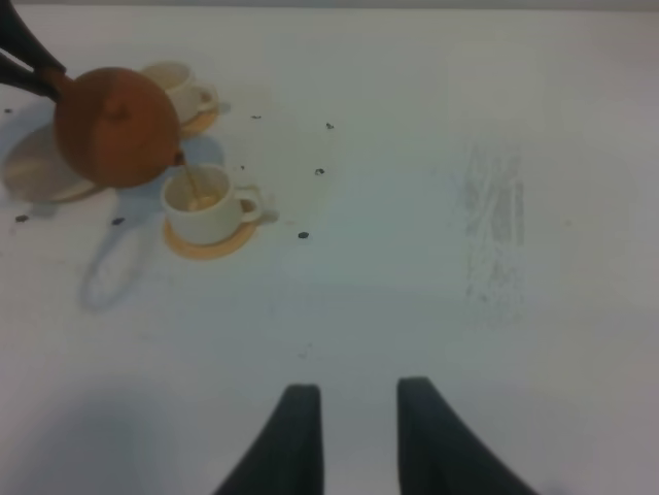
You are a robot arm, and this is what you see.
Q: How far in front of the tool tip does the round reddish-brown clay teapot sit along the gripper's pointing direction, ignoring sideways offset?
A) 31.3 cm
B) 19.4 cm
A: A
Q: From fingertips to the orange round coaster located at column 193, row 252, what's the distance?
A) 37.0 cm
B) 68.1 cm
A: A
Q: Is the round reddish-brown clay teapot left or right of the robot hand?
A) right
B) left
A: B
